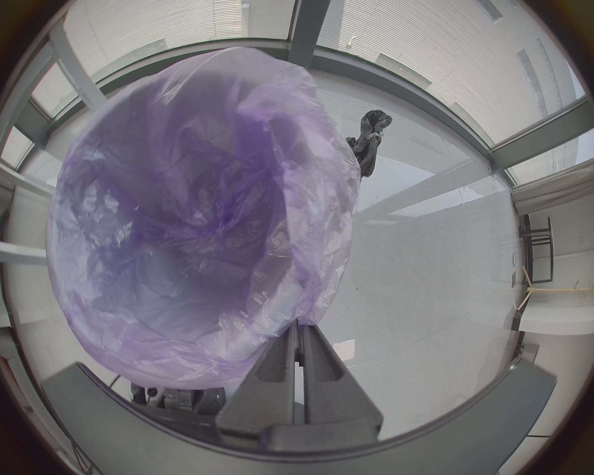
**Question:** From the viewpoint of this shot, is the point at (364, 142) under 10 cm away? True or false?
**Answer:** false

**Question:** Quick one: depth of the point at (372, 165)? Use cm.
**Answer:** 20.4 cm

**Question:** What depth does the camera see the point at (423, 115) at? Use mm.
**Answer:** 469 mm

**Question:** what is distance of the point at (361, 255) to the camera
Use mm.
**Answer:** 336 mm

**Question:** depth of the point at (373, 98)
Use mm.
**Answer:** 418 mm

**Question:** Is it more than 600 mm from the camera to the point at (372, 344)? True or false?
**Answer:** false

